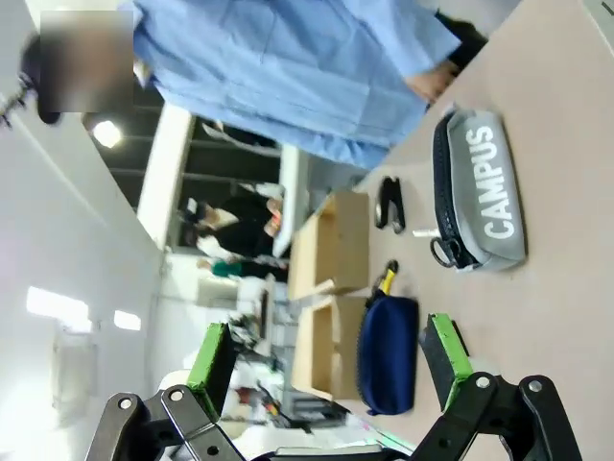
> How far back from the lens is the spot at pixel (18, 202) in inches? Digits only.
64.2
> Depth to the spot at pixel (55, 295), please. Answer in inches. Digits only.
83.9
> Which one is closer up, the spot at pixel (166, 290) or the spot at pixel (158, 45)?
spot at pixel (158, 45)
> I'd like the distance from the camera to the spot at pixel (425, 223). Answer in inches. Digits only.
23.0
